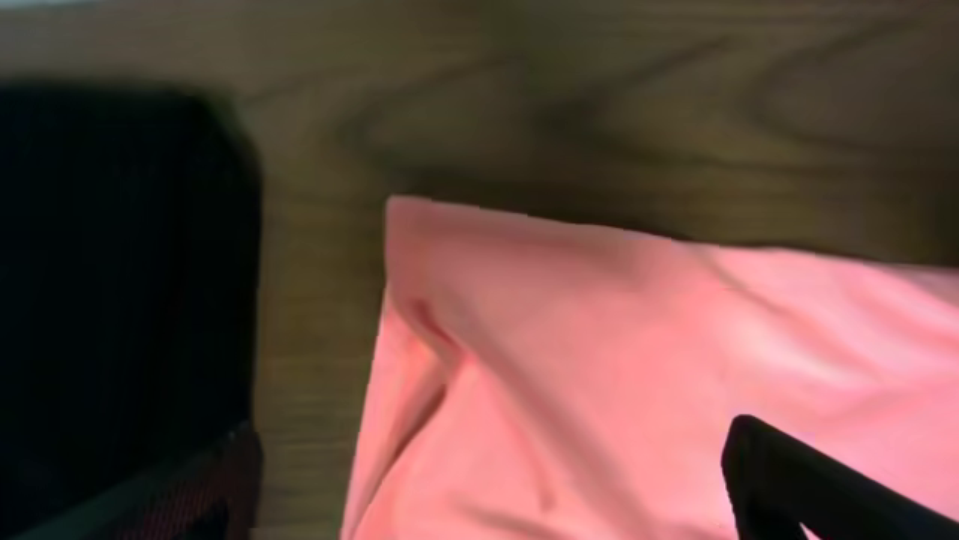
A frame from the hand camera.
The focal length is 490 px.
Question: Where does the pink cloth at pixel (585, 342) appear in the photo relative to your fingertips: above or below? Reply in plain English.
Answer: The pink cloth at pixel (585, 342) appears above the fingertips in the photo.

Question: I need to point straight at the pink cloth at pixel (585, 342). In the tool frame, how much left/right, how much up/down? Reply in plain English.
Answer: Go 45 mm right and 51 mm down.

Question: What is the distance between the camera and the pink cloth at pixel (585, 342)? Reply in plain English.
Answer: About 216 mm from the camera.

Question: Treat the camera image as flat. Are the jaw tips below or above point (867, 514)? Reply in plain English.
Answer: The jaw tips appear above point (867, 514) in the camera image.

